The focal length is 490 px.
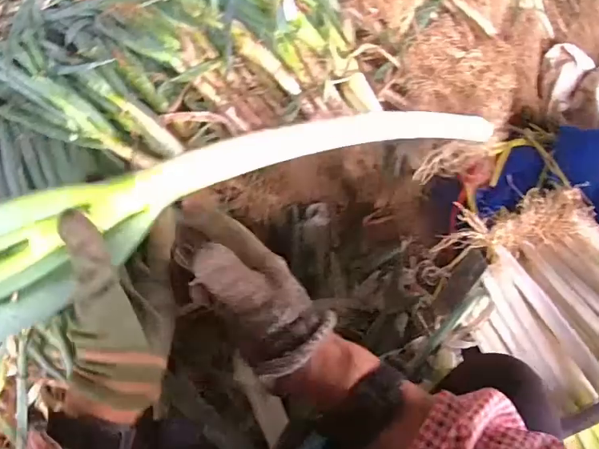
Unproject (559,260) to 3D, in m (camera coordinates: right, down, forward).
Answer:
(0.389, 0.043, 0.650)

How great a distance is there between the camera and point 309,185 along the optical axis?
3.159 ft

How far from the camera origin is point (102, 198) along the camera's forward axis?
1.029 ft

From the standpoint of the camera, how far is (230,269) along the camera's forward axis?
0.321 m

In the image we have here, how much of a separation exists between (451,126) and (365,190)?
515 millimetres

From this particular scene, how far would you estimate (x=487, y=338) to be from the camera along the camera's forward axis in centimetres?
67.3

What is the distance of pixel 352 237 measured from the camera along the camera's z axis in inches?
40.66

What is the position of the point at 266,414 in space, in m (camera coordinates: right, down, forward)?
(-0.042, 0.290, 0.718)

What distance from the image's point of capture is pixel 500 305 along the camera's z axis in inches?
24.84

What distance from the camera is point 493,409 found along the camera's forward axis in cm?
31.9

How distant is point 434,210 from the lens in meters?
1.027

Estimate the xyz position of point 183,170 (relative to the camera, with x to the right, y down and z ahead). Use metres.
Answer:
(-0.079, -0.038, 0.333)

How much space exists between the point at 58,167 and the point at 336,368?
798 mm

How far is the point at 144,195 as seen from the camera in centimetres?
32.5

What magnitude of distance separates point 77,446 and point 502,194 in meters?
1.000
